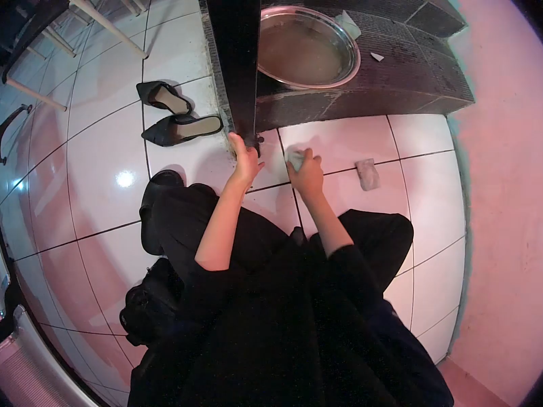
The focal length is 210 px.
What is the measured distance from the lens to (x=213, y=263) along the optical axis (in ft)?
1.117

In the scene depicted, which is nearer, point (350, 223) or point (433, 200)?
point (350, 223)

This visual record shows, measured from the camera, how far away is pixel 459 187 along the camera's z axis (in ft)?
2.142

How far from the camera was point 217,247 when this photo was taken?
0.352 meters

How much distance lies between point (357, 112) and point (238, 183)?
45.6 centimetres

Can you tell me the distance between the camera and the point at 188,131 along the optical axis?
53.9 centimetres

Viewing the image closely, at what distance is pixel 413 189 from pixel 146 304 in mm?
933

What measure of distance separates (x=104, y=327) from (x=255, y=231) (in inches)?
29.89

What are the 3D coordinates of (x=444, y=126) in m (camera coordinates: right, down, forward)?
(0.769, -0.346, 0.643)

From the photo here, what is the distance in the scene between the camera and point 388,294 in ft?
2.041

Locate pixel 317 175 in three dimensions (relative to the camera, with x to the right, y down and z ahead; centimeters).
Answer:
(10.7, -6.6, 47.7)

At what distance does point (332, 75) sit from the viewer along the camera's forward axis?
34.9cm

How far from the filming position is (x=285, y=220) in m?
0.568

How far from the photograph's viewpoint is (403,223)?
0.495 m

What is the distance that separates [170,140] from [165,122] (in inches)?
2.36

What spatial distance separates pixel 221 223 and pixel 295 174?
221 mm

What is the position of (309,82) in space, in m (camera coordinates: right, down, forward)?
(0.073, -0.229, 0.344)

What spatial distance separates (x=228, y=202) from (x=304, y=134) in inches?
13.27

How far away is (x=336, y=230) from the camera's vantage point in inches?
15.92
